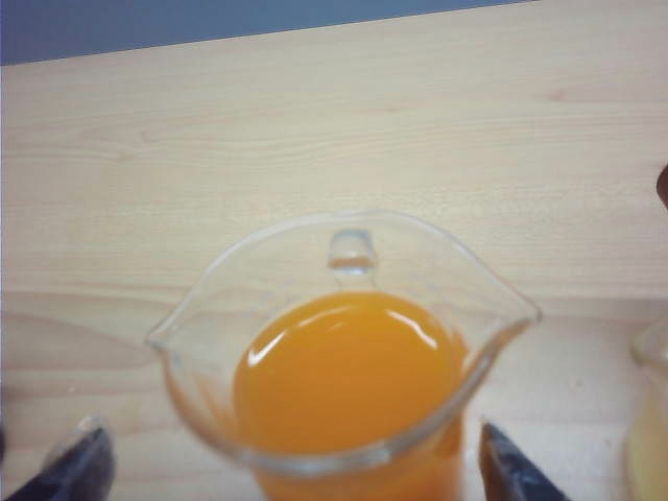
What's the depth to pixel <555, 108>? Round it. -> Approximately 0.26 meters.
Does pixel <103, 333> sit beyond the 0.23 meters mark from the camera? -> nope
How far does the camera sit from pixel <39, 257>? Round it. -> About 0.22 meters from the camera.
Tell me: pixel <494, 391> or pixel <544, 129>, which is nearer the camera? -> Closer: pixel <494, 391>
